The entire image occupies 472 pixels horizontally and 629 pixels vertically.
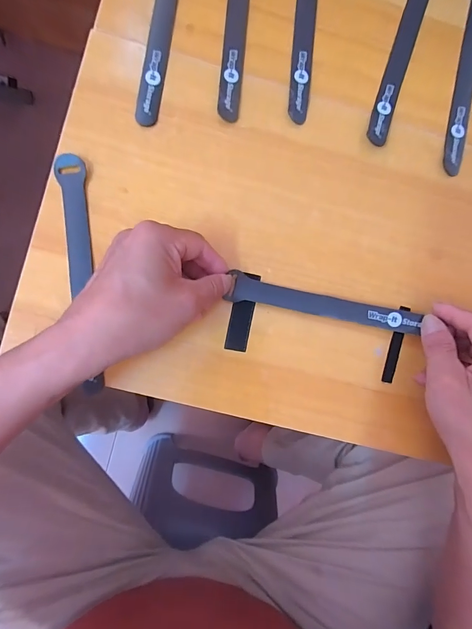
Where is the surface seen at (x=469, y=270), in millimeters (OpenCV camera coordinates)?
(223, -42, 322)

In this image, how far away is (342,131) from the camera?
31.7 cm

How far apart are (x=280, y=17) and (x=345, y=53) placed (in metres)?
0.067

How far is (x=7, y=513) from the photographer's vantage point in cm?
31.0

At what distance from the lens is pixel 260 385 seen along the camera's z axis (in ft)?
0.991

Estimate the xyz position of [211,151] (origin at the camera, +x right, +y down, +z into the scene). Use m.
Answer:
(-0.021, -0.146, 0.315)

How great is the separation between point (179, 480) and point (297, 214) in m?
0.517

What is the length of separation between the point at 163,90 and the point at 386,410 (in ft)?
1.144

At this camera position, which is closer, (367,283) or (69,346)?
(69,346)

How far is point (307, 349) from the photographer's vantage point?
305 mm

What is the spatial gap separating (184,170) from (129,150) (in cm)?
5.1

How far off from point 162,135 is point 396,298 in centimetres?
25.7

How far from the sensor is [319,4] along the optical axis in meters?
0.323

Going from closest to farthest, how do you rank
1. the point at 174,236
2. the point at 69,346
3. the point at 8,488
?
1. the point at 69,346
2. the point at 174,236
3. the point at 8,488

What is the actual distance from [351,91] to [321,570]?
0.496 meters

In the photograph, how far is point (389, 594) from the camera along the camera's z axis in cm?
34.3

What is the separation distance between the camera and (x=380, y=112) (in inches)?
12.53

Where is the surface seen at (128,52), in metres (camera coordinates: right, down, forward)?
(-0.094, -0.230, 0.314)

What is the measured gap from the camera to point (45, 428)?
1.209ft

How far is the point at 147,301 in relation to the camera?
22.0 cm

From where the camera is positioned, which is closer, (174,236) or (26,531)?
(174,236)

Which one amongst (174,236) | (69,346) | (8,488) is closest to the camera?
(69,346)
